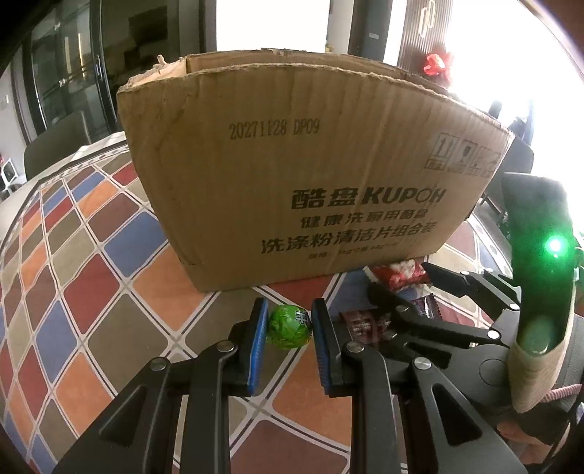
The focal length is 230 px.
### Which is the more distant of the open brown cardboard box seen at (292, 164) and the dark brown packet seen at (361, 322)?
The dark brown packet

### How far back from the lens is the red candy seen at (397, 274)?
16.3 cm

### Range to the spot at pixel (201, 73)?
5.0 cm

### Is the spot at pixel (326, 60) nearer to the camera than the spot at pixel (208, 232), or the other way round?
The spot at pixel (208, 232)

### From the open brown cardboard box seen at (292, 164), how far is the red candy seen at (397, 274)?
12.7 cm

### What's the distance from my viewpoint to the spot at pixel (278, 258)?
14.2 cm

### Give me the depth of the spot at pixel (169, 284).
16.8 cm

